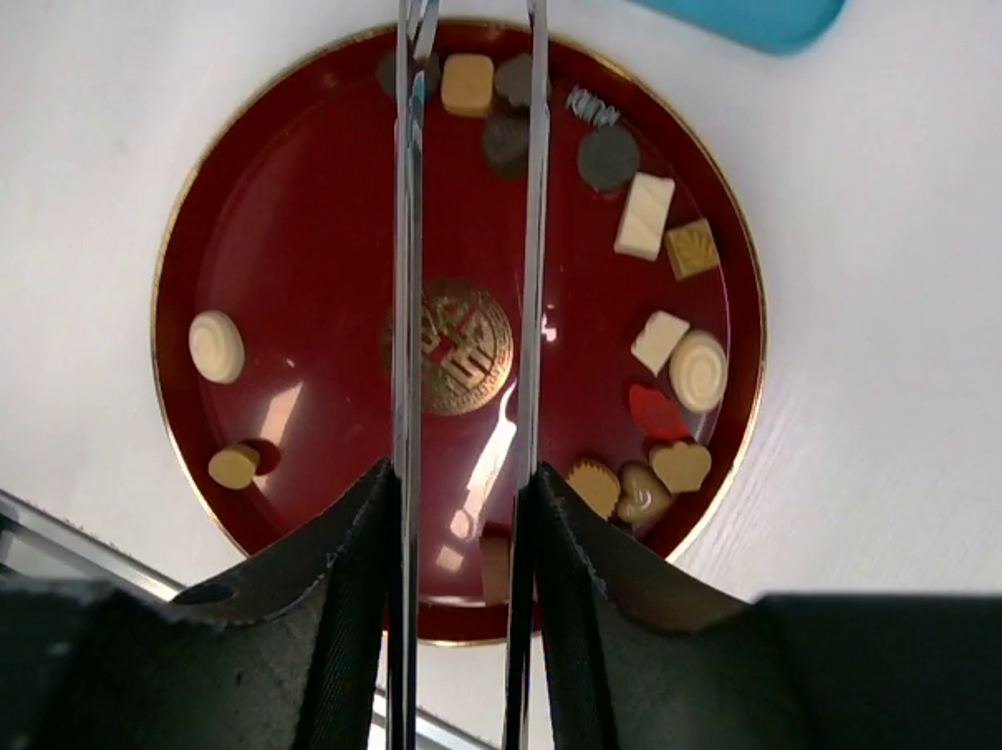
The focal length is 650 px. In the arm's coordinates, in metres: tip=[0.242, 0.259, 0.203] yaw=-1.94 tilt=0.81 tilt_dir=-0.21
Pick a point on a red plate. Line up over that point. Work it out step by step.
Red plate: pixel (279, 244)
Where the gripper would land: (532, 405)
Gap right in the image ≈ -0.133 m
Gap up in the image ≈ 0.084 m
Image right, in the arm's axes = (cos(yaw), sin(yaw)) = (cos(-1.94), sin(-1.94)) = (-0.361, -0.933)
Image up, in the arm's axes = (-sin(yaw), cos(yaw)) = (0.933, -0.361)
Move = gap right · image right + gap up · image up = -0.133 · (-0.361, -0.933) + 0.084 · (0.933, -0.361) = (0.126, 0.094) m
Goal = tip + move = (0.242, 0.259) + (0.126, 0.094) = (0.368, 0.353) m
Distance to move = √(0.126² + 0.094²) = 0.157 m
Lined up before moving (within 0.02 m)? 0.157 ≥ 0.02, so no
